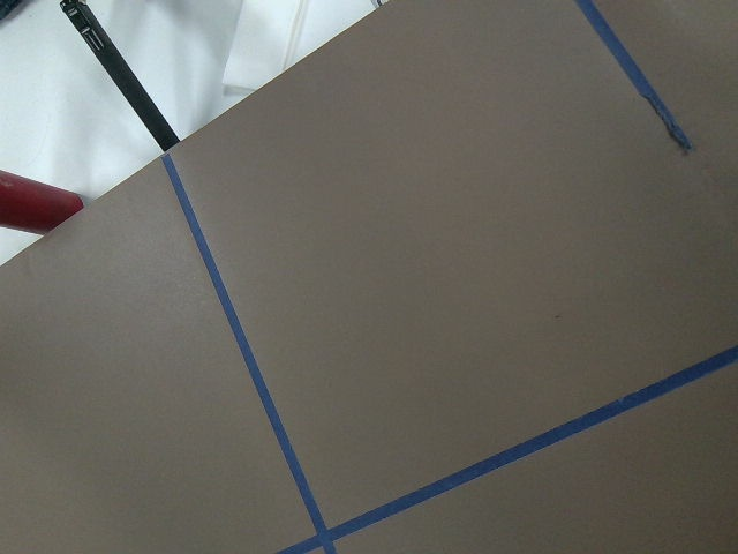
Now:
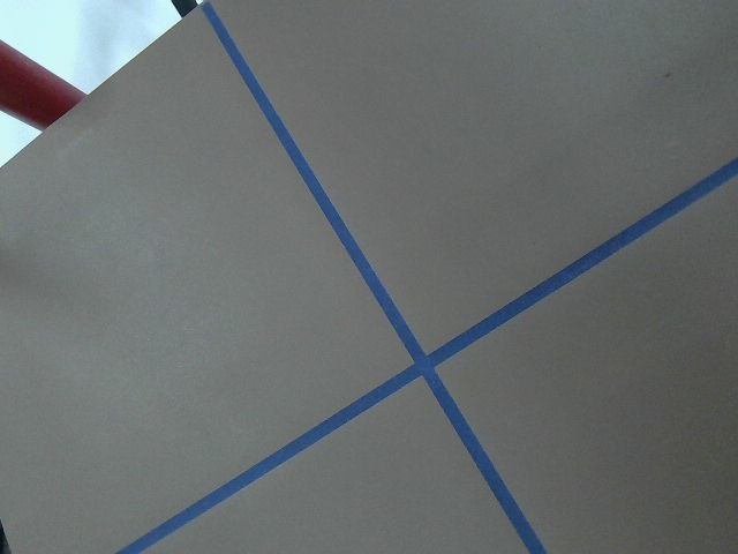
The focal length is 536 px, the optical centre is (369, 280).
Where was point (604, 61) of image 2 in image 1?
[505, 291]
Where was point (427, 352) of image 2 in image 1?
[328, 526]
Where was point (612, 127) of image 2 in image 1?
[504, 356]
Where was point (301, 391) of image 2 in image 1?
[223, 537]
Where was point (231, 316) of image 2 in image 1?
[170, 459]
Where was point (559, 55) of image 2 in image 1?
[468, 277]
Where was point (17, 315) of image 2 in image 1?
out of view
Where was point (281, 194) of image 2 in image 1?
[220, 356]
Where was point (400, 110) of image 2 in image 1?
[327, 299]
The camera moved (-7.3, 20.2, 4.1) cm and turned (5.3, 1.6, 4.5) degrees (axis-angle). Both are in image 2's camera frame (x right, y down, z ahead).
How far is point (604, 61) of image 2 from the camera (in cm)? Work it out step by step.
In image 1: (505, 291)
Lens distortion: small
Corrected for the turn = (505, 291) rotated by (-5.3, -1.6, -4.5) degrees = (492, 330)
Parallax in y = 330 − 61 = 269 px
Pixels from centre = 330 − 280 = 50 px
Depth = (focal length × move down − pixels from centre × move ahead) ÷ parallax = (536 × 20.2 − 50 × 4.1) ÷ 269 = (10827.2 − 205) ÷ 269 = 10622.2 ÷ 269 = 39.5 cm
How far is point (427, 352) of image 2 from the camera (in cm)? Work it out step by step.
In image 1: (328, 526)
Lens distortion: small
Corrected for the turn = (328, 526) rotated by (-5.3, -1.6, -4.5) degrees = (333, 593)
Parallax in y = 593 − 352 = 241 px
Pixels from centre = 593 − 280 = 313 px
Depth = (focal length × move down − pixels from centre × move ahead) ÷ parallax = (536 × 20.2 − 313 × 4.1) ÷ 241 = (10827.2 − 1283.3) ÷ 241 = 9543.9 ÷ 241 = 39.6 cm
